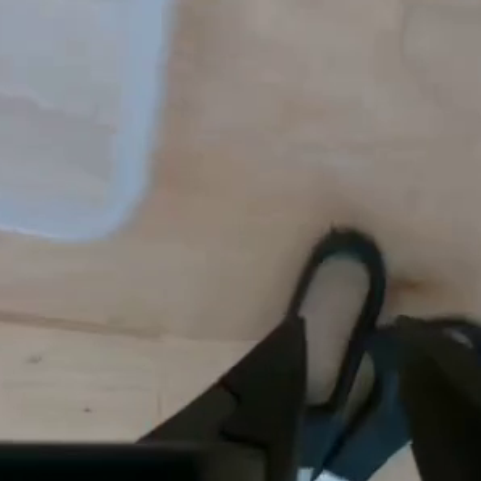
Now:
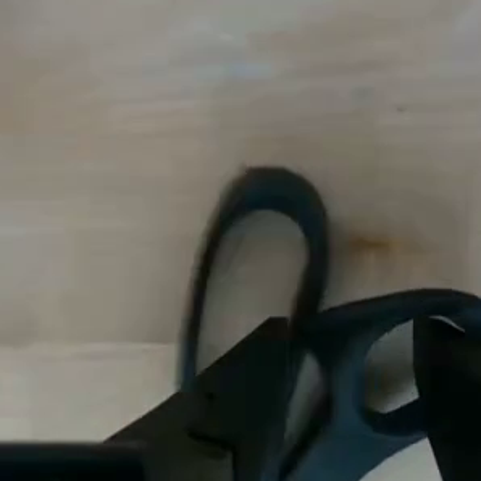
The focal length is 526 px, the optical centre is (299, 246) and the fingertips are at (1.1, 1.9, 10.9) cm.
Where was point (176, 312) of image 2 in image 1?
[276, 321]
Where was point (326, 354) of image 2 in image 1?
[381, 354]
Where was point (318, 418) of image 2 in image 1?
[367, 405]
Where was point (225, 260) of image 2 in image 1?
[314, 288]
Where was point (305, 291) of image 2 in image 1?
[365, 313]
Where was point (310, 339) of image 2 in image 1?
[366, 346]
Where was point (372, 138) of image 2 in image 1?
[419, 214]
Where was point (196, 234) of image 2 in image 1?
[295, 269]
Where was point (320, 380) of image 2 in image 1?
[373, 374]
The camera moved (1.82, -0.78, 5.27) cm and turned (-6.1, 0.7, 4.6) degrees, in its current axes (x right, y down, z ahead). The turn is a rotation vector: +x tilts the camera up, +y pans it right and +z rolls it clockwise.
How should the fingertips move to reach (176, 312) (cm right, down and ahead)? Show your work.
In image 1: (276, 321)
Lens distortion: small
Corrected for the turn = (276, 321) rotated by (6.1, -0.7, -4.6) degrees = (274, 266)
Shift in x = 274 - 176 = 98 px
Pixels from centre = 274 - 299 = -25 px
Depth = (focal length · move right - pixels from centre · move ahead) / shift = (526 · 1.82 - (-25) · 5.27) / 98 = (957.32 - (-131.75)) / 98 = 1089.07 / 98 = 11.1 cm
Right of the camera = (x - centre x) · depth / focal length = (176 - 299) · 11.1 / 526 = -2.6 cm
Down from the camera = (y - centre y) · depth / focal length = (312 - 246) · 11.1 / 526 = 1.4 cm
Offset = (right, down, depth) - fingertips = (-2.6, 1.4, 11.1) - (1.1, 1.9, 10.9) = (-3.7, -0.5, 0.2) cm
Is that point where the fingertips would close? maybe
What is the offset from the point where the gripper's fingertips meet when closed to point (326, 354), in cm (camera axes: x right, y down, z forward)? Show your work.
In image 1: (381, 354)
Lens distortion: small
Corrected for the turn = (381, 354) rotated by (6.1, -0.7, -4.6) degrees = (379, 290)
Shift in y = 290 - 354 = -64 px
Pixels from centre = 290 - 246 = 44 px
Depth = (focal length · move down - pixels from centre · move ahead) / shift = (526 · (-0.78) - 44 · 5.27) / (-64) = (-410.28 - 231.88) / (-64) = -642.16 / (-64) = 10.0 cm
Right of the camera = (x - centre x) · depth / focal length = (326 - 299) · 10.0 / 526 = 0.5 cm
Down from the camera = (y - centre y) · depth / focal length = (354 - 246) · 10.0 / 526 = 2.1 cm
Offset = (right, down, depth) - fingertips = (0.5, 2.1, 10.0) - (1.1, 1.9, 10.9) = (-0.6, 0.2, -0.9) cm
Is that point where the fingertips would close? yes
